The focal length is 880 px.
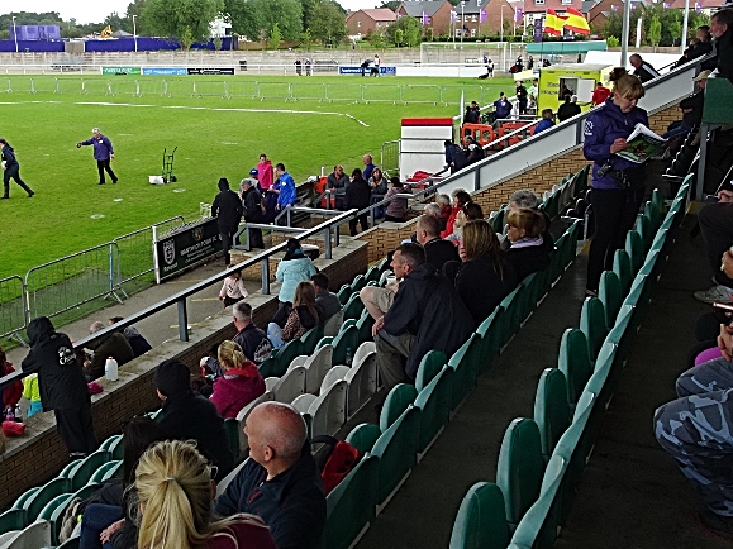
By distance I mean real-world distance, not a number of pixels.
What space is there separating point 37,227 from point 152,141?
46.9ft

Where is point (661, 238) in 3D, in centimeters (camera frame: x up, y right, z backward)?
(26, 210, -617)

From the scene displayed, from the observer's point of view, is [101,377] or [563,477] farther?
[101,377]

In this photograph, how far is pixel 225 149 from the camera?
30338 millimetres

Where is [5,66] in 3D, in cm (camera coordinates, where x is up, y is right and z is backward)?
(1900, -3288, -8104)

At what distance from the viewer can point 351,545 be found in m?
4.05

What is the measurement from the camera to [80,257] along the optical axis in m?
15.2

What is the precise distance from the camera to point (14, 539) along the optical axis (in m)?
4.96

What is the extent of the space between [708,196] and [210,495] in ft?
24.0

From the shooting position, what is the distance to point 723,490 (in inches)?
132

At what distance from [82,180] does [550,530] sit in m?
23.5

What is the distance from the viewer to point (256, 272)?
14602 millimetres

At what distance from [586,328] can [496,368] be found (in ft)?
4.47

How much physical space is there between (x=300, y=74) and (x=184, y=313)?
2486 inches

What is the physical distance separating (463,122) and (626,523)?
81.4 ft

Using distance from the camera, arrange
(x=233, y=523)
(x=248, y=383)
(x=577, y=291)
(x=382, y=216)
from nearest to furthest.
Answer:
1. (x=233, y=523)
2. (x=248, y=383)
3. (x=577, y=291)
4. (x=382, y=216)

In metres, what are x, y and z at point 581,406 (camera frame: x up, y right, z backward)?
(-0.56, 0.91, -3.68)

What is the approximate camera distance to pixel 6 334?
489 inches

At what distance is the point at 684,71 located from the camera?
14.1 meters

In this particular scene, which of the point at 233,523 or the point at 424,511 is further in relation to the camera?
the point at 424,511

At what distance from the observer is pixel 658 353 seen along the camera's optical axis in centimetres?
537

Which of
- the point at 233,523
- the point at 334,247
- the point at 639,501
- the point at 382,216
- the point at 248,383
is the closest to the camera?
the point at 233,523

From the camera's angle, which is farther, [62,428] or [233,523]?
[62,428]
